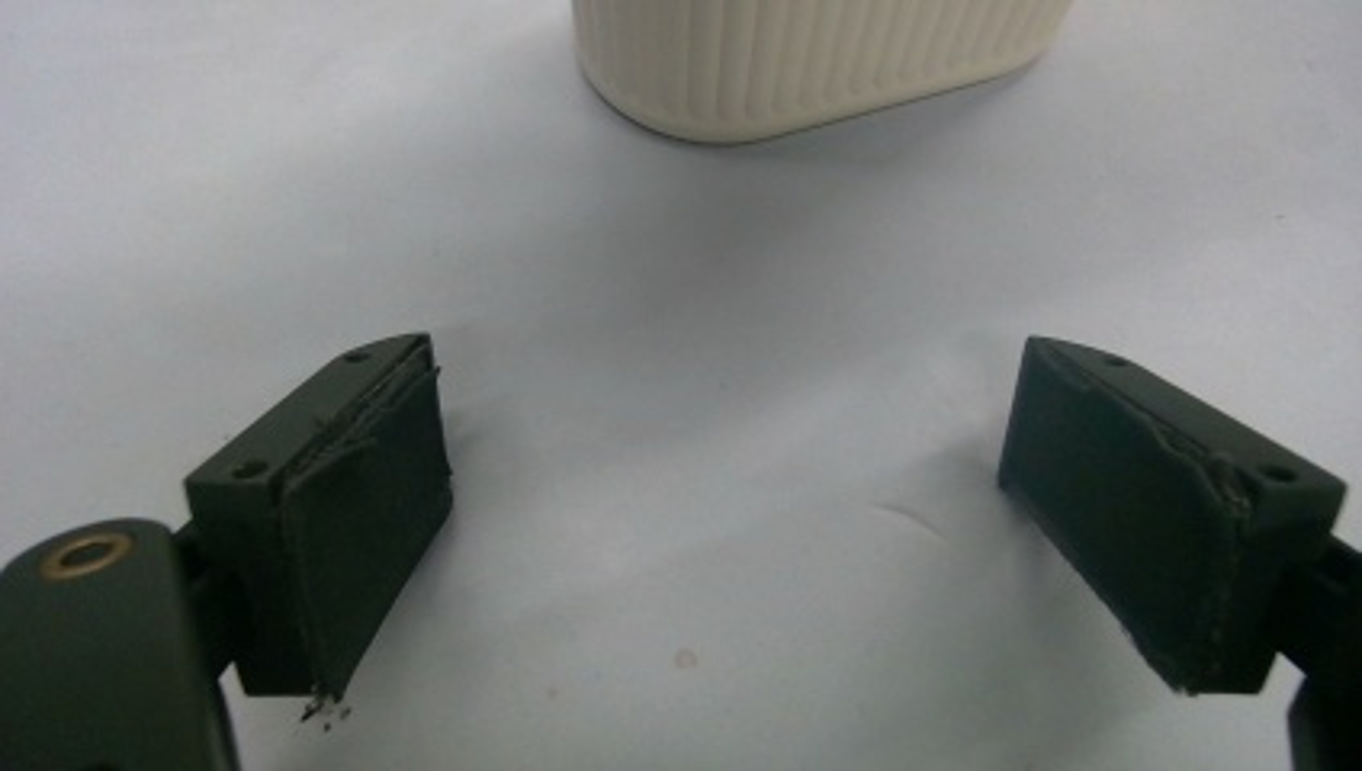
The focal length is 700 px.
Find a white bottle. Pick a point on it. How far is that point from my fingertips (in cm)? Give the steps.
Where the fingertips would meet: pixel (743, 398), depth ~ 11.2 cm
White bottle: pixel (724, 72), depth ~ 11.4 cm
Forward = object depth - fingertip depth = 11.4 - 11.2 = 0.2 cm
Right of the fingertips ~ -0.3 cm
Down from the fingertips ~ -5.4 cm
Straight-line distance = sqrt(forward**2 + right**2 + down**2) = sqrt(0.2**2 + (-0.3)**2 + (-5.4)**2) = 5.4 cm
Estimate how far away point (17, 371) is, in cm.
10.8
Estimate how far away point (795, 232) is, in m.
0.121
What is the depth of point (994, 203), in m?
0.124
